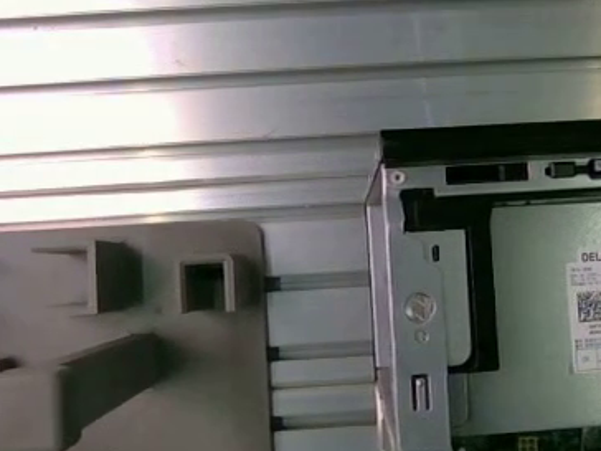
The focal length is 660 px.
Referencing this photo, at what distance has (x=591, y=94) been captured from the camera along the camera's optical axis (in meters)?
0.373

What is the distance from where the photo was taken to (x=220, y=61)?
390mm

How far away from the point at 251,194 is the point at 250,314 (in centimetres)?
6.9

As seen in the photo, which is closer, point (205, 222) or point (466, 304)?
point (466, 304)

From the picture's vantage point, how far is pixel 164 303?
0.378 meters

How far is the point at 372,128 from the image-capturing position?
1.250 ft

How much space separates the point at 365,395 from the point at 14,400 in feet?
0.643

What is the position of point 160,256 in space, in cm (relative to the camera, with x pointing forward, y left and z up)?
(38.0, 7.9, -1.8)

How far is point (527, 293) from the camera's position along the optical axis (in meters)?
0.213

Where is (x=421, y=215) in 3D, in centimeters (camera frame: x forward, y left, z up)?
(20.6, -3.9, 0.3)

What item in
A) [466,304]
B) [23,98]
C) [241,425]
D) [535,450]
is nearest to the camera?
[466,304]

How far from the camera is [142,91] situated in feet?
1.286

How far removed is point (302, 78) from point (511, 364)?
9.01 inches

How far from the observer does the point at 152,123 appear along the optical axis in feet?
1.281

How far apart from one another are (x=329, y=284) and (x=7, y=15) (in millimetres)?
246

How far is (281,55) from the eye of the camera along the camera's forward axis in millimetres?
388

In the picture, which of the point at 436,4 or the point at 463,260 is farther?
the point at 436,4

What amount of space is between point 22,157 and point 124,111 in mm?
65

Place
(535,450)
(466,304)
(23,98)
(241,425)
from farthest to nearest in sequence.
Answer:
(23,98)
(241,425)
(535,450)
(466,304)

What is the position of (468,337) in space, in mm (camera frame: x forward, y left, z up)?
(203, -53, -36)

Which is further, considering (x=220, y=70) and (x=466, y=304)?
(x=220, y=70)

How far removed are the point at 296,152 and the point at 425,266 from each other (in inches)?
7.57

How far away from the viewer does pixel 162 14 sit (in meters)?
0.394
